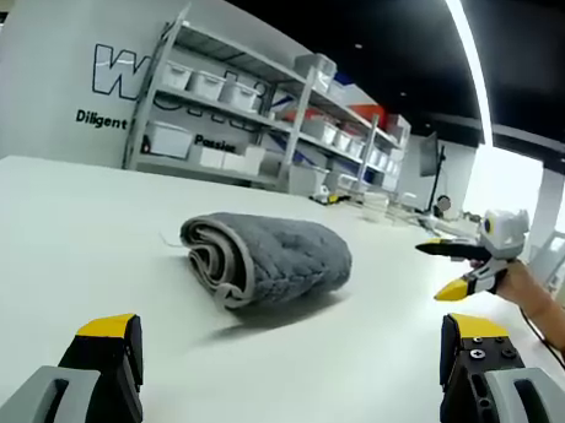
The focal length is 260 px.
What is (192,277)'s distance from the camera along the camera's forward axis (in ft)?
0.90

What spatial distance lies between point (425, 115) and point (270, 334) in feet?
19.37

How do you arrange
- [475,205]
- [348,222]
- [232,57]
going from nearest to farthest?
[348,222], [232,57], [475,205]

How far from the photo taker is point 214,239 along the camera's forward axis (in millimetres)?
243

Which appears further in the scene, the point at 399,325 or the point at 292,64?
the point at 292,64

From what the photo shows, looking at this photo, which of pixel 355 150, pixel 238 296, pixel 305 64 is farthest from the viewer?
pixel 355 150

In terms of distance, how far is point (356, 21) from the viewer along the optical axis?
2.43m

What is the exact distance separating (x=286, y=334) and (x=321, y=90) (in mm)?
3001

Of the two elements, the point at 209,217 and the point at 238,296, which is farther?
the point at 209,217

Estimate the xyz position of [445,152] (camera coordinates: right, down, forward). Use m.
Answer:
(3.874, -1.392, 5.232)

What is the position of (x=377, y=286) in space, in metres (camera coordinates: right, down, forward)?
(0.153, 0.122, 0.389)

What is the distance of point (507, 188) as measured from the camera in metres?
4.03

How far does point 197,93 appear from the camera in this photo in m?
1.97

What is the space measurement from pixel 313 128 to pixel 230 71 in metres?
1.23

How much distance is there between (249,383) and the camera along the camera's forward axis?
0.15 meters

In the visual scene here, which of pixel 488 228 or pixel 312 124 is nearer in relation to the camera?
pixel 488 228

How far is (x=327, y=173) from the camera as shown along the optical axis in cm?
330.7

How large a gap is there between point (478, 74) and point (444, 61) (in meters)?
0.74

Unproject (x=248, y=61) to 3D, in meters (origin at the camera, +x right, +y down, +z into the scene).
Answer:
(-0.347, -1.488, 2.278)

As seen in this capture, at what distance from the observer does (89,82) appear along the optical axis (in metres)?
1.61

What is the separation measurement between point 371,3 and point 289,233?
2976 mm

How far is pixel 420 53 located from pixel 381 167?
2.12 m

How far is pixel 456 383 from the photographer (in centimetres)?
6.3
